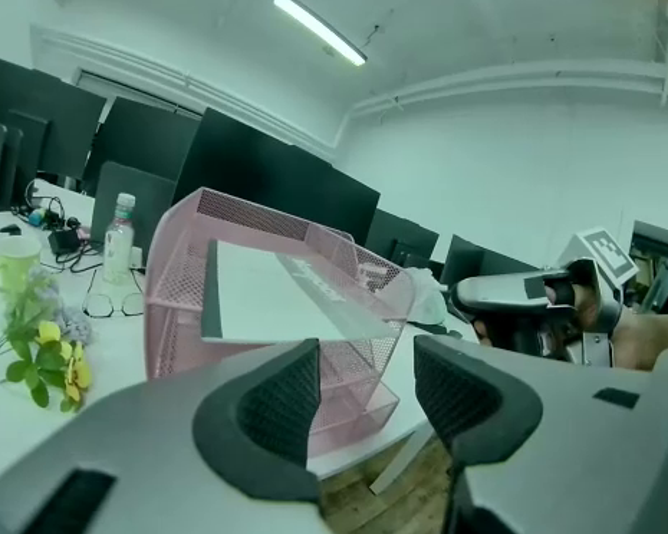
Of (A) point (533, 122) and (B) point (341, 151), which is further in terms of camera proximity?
(B) point (341, 151)

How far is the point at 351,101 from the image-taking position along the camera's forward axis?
2.97 m

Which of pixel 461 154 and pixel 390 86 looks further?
pixel 390 86

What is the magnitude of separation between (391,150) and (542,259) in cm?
230.5

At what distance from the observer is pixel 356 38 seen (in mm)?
1794

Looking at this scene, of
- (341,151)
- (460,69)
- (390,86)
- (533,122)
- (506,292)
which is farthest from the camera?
(341,151)

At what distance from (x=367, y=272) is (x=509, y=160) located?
2164mm

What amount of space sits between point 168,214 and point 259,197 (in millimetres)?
370

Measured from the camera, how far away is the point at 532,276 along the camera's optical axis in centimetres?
14.1

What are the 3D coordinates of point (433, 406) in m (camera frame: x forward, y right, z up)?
(0.097, 0.048, -0.074)

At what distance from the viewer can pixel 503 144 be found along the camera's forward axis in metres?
1.48

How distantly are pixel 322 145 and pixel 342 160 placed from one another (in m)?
0.52

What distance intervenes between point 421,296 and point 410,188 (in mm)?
1946

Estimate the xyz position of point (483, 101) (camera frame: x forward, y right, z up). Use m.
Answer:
(1.626, 1.634, 1.819)

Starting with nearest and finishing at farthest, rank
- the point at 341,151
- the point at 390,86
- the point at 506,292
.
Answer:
the point at 506,292 < the point at 390,86 < the point at 341,151

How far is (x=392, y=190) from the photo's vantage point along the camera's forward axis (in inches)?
100.38

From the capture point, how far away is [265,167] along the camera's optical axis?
44.5cm

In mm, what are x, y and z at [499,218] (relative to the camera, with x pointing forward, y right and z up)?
(1521, 1424, 384)

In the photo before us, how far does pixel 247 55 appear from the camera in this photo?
79.54 inches

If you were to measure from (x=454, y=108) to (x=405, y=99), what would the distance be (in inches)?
25.44

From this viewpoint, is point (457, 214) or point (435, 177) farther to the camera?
point (435, 177)

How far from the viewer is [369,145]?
3.02 m

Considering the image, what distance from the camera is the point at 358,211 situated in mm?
625
